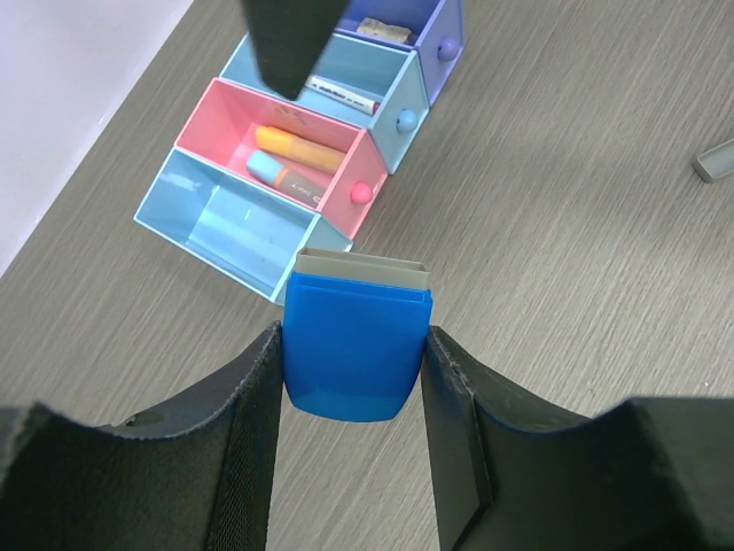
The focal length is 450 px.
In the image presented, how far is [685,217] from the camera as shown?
13.28 inches

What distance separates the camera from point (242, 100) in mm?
416

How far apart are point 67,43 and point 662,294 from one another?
0.613m

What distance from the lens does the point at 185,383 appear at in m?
0.415

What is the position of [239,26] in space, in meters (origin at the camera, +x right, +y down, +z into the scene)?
(-0.150, -0.291, 0.518)

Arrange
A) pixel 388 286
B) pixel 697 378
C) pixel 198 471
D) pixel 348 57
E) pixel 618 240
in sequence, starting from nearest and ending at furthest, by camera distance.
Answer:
1. pixel 198 471
2. pixel 388 286
3. pixel 697 378
4. pixel 618 240
5. pixel 348 57

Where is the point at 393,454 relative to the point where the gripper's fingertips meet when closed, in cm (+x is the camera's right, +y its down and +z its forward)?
(2.4, 11.9, 20.1)

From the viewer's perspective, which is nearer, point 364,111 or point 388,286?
point 388,286

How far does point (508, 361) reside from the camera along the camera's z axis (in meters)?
0.345

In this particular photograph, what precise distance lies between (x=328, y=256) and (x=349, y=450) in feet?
0.873

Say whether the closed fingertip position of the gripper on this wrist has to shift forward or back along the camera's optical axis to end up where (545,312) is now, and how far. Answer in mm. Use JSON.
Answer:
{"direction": "forward", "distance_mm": 198}

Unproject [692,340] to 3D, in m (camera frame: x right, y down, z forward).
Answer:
(0.230, 0.044, 0.315)

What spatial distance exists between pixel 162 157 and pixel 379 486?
406 millimetres

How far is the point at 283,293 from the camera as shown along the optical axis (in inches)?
13.23

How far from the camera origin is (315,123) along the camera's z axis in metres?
0.380

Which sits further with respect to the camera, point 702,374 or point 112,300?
point 112,300

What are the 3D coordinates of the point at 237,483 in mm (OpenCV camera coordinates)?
(-24, 37, 81)

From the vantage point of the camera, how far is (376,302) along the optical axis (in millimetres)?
129

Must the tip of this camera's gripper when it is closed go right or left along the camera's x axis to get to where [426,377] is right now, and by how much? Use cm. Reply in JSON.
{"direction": "right", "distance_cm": 2.1}

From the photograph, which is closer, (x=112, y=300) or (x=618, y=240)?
(x=618, y=240)

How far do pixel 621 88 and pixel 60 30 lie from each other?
54.9 centimetres

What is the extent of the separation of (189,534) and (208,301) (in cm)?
39.0

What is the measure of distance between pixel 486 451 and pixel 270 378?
0.059 m

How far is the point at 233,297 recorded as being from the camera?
0.426 meters

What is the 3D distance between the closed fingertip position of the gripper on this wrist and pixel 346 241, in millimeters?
254

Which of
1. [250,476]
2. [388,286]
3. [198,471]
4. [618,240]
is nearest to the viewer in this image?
[198,471]

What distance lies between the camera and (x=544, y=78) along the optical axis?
39.8 cm
